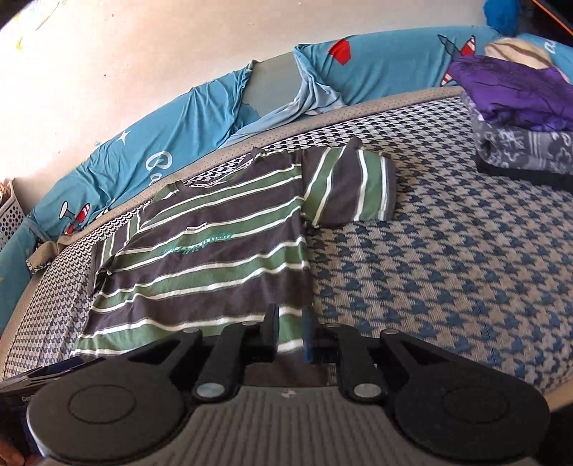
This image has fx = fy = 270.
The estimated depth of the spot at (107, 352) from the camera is 10.7 inches.
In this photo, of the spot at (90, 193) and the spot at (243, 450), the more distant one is the spot at (90, 193).
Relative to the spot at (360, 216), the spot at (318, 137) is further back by 6.4 inches.
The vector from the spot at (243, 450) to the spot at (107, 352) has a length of 13.4 inches.
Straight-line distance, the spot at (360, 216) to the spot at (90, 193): 27.9 inches.
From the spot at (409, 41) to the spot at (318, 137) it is 13.8 inches.
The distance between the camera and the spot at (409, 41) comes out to 16.8 inches.
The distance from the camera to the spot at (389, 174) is 11.8 inches.
